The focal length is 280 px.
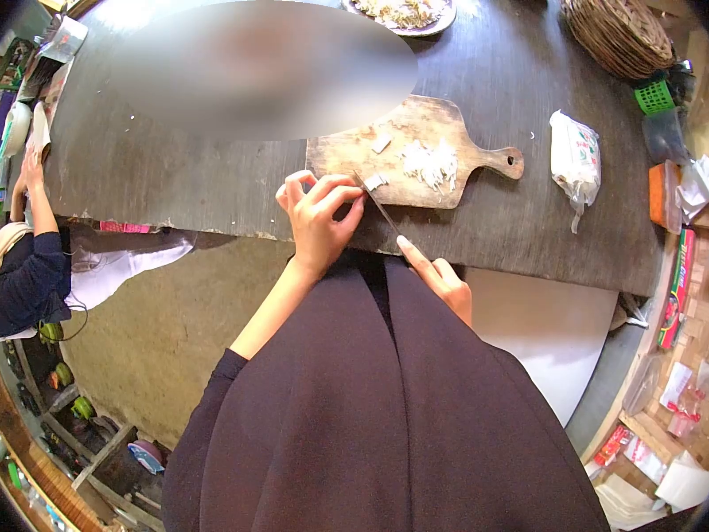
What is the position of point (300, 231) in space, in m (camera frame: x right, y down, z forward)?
(-0.064, -0.041, 0.318)

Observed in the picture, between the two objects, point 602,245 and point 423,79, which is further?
point 602,245

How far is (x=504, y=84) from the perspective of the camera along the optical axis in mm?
326

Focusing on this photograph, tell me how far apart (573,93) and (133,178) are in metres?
0.837

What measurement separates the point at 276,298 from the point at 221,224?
14.1 centimetres

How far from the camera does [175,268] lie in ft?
4.509

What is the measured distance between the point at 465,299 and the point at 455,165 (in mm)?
179

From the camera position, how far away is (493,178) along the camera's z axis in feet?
1.168

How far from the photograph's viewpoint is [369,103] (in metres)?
0.327

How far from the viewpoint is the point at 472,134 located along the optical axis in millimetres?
345

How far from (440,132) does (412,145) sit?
0.047 meters

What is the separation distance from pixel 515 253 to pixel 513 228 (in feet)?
0.130

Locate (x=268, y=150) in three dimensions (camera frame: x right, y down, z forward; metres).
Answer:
(-0.122, -0.162, 0.349)

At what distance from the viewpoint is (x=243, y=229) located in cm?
37.1

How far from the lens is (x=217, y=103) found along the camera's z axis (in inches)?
12.82

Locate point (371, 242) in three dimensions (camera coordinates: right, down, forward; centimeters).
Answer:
(2.3, -3.3, 37.4)

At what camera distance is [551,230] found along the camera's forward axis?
372mm

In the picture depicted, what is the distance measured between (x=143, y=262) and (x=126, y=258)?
0.415ft

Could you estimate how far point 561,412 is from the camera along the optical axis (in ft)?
1.879
